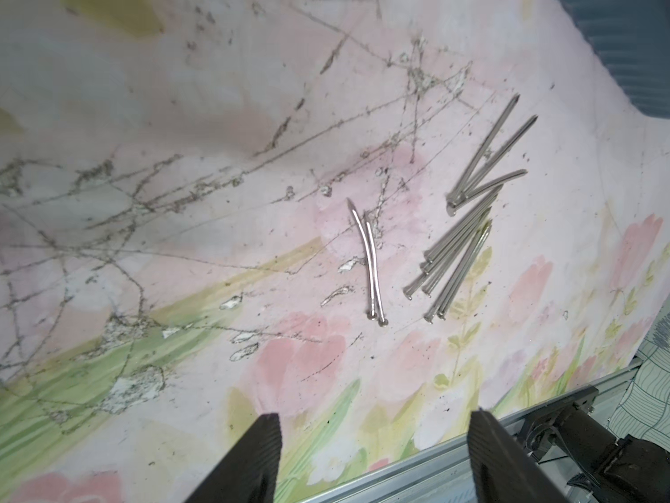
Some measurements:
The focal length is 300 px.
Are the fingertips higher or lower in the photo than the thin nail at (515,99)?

lower

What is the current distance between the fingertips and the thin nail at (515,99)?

19.2 cm

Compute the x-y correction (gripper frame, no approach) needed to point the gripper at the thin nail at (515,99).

8.8 cm right and 8.8 cm up

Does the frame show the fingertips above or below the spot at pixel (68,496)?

above

